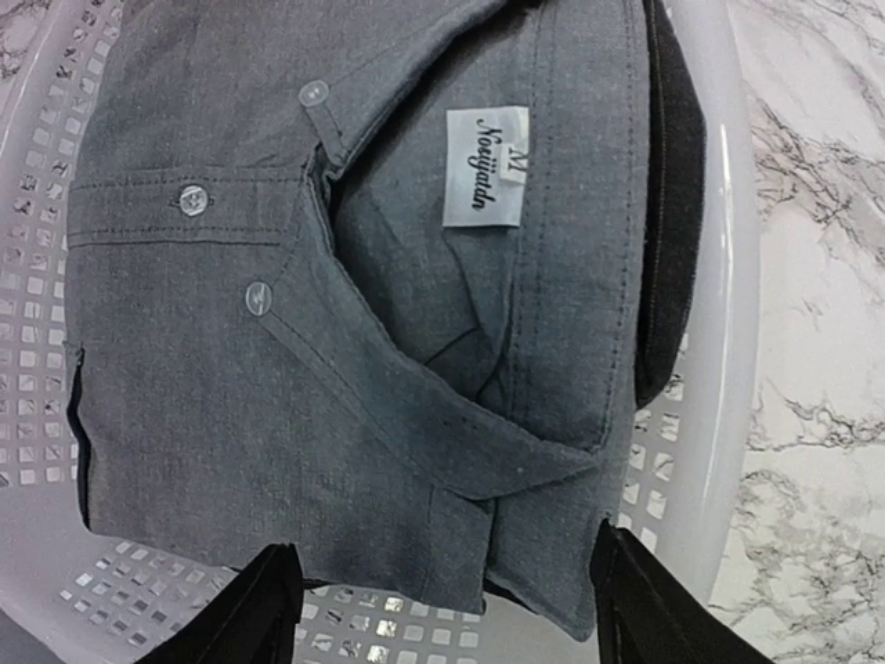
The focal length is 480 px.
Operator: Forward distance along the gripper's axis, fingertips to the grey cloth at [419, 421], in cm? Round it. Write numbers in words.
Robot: three centimetres
